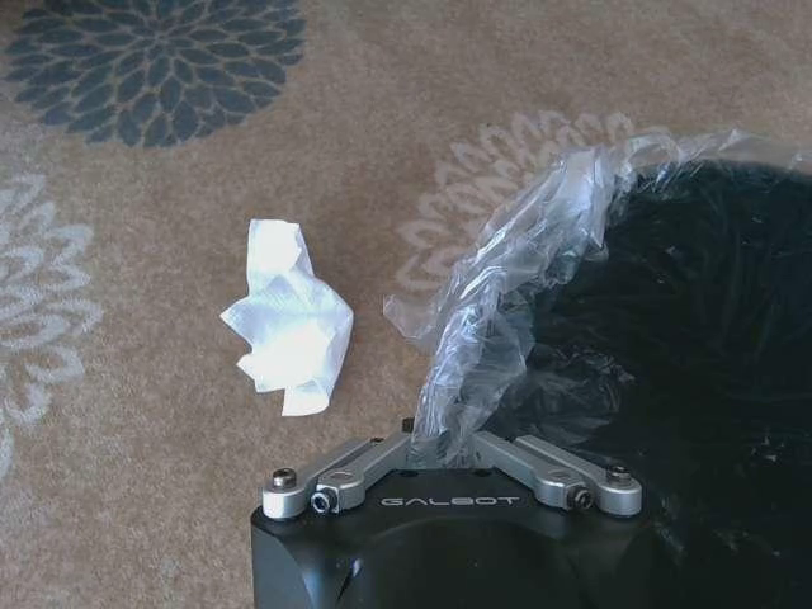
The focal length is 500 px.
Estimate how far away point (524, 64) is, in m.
0.672
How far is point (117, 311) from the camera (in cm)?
49.6
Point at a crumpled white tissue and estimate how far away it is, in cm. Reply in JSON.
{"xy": [288, 317], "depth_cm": 44.6}
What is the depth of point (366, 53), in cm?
66.5
